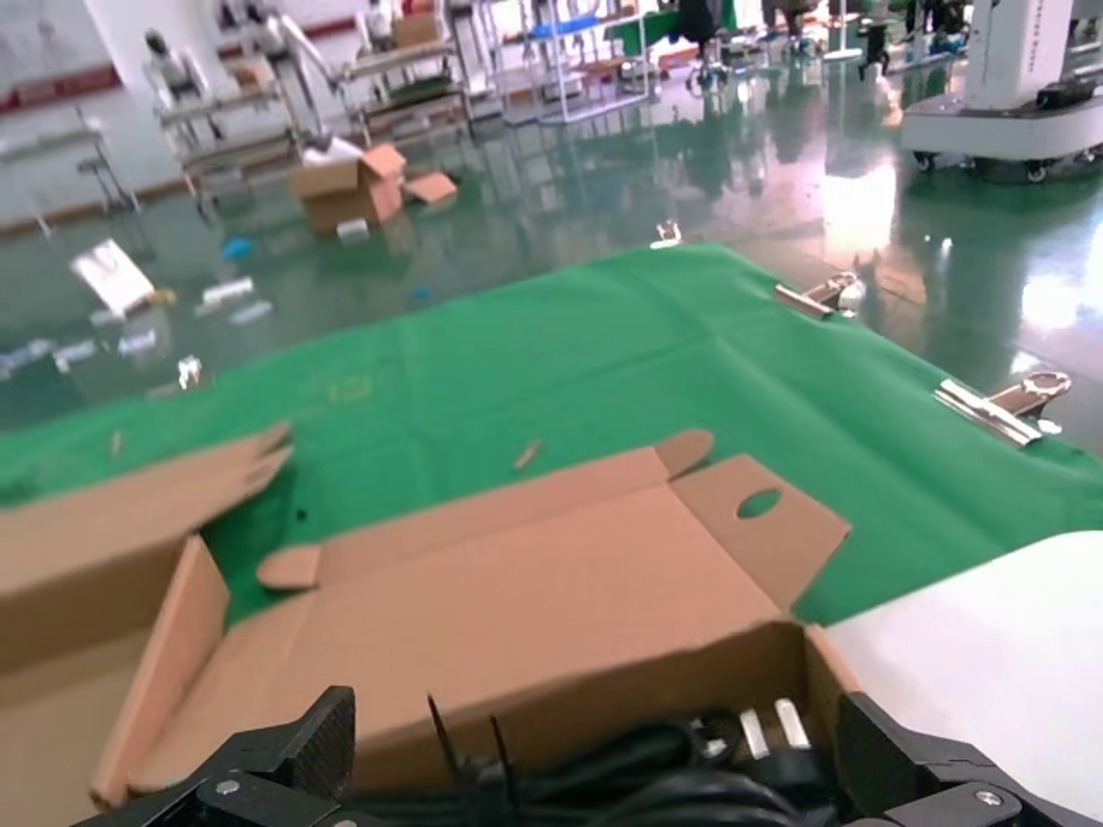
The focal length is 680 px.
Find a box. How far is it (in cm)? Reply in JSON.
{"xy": [529, 602], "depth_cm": 33.0}
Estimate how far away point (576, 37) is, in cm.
595.3
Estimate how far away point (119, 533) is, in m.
0.469
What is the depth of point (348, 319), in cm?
298.2
